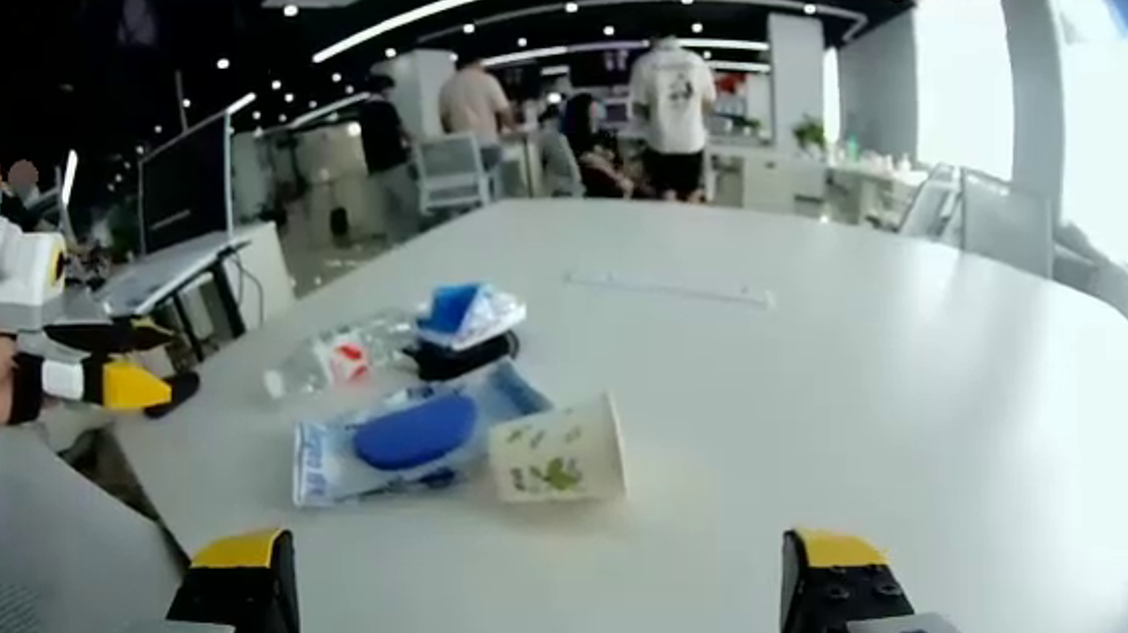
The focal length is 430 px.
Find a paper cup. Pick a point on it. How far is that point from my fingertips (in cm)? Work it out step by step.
Where the fingertips would meet: at (570, 525), depth ≈ 12.8 cm
Paper cup: at (559, 454), depth ≈ 24.7 cm
Ahead = object depth - fingertip depth = 24.7 - 12.8 = 11.9 cm
Right of the fingertips ≈ 0.3 cm
Down from the fingertips ≈ 0.6 cm
Distance = √(ahead² + right² + down²) = √(11.9² + 0.3² + 0.6²) = 11.9 cm
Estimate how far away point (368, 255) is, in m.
3.851
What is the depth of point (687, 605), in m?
0.195
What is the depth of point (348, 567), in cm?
23.3
